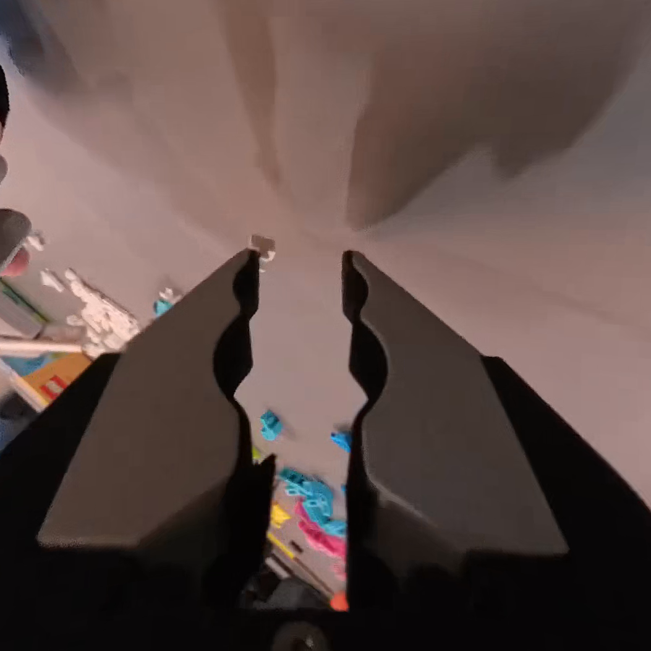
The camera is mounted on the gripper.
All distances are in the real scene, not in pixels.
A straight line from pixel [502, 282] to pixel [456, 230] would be 2 cm long.
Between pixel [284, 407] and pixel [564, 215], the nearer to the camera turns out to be pixel [564, 215].
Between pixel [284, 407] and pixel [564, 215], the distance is 20 cm.
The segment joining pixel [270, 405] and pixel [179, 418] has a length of 22 cm.
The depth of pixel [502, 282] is 14 cm.
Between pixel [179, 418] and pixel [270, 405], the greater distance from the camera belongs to pixel [270, 405].
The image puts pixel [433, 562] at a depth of 7 cm.
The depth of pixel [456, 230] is 13 cm.
